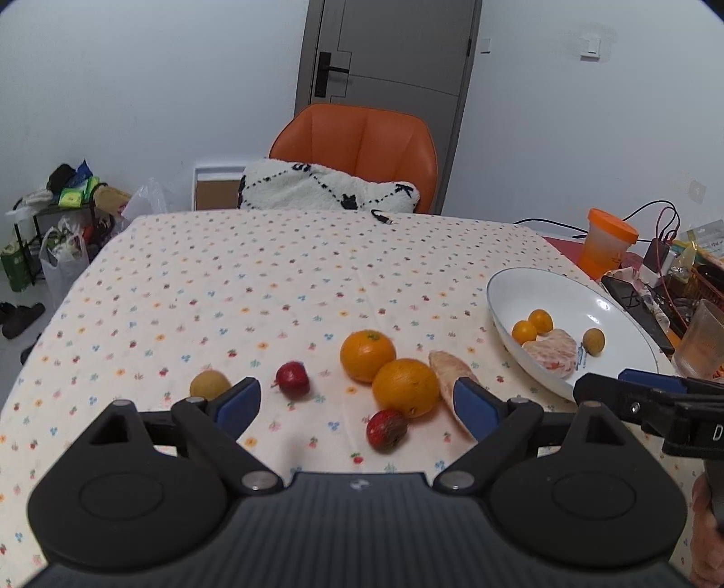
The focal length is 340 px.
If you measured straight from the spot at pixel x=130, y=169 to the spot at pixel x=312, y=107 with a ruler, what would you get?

About 1146 millimeters, straight-line.

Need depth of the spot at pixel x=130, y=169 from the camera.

It's 1343 millimeters away.

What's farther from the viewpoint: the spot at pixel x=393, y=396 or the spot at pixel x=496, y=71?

The spot at pixel x=496, y=71.

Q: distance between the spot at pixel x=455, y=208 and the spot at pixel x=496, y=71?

802 millimeters

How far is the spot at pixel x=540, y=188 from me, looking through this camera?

The spot at pixel x=540, y=188 sits about 1136 millimeters away.

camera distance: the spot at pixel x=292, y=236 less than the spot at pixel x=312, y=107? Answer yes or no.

Yes

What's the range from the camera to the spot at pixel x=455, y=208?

Somewhere near 1768 millimeters.

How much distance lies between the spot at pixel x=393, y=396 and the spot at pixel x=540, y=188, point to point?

That's roughly 1266 millimeters.

